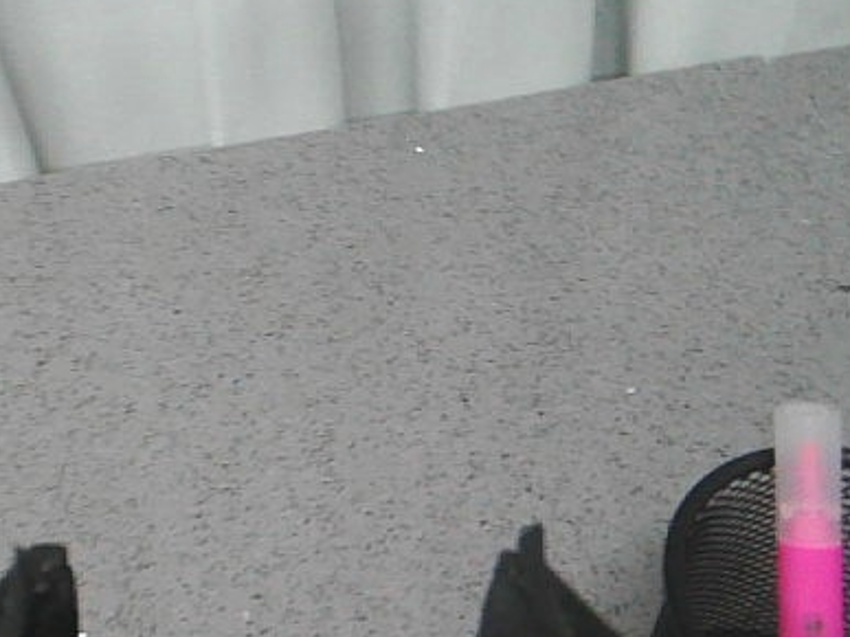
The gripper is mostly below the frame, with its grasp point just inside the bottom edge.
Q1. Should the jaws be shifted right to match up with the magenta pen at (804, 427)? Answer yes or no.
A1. Yes

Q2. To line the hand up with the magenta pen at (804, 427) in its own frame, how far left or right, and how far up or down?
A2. Right 13.1 cm, down 4.8 cm

